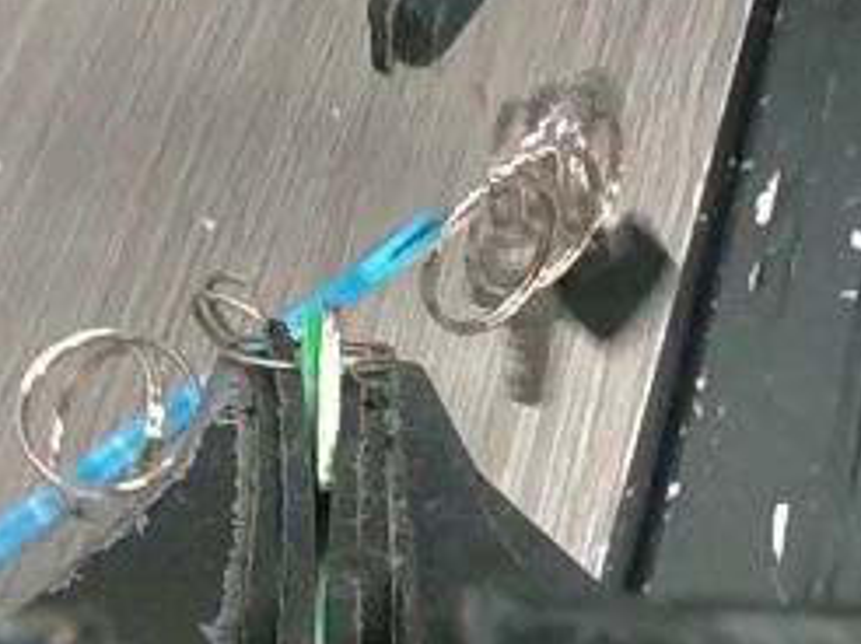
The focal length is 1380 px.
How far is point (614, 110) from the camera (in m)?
0.403
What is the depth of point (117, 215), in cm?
37.5
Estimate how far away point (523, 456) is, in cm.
36.1
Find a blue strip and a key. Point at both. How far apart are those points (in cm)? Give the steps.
Blue strip: pixel (103, 467), depth ≈ 34.9 cm
Key: pixel (610, 285), depth ≈ 38.2 cm
Difference across the image ≈ 14.2 cm
Depth difference = 38.2 - 34.9 = 3.3 cm
Total distance = sqrt(difference across the image^2 + depth difference^2) = sqrt(14.2^2 + 3.3^2) = 14.6 cm
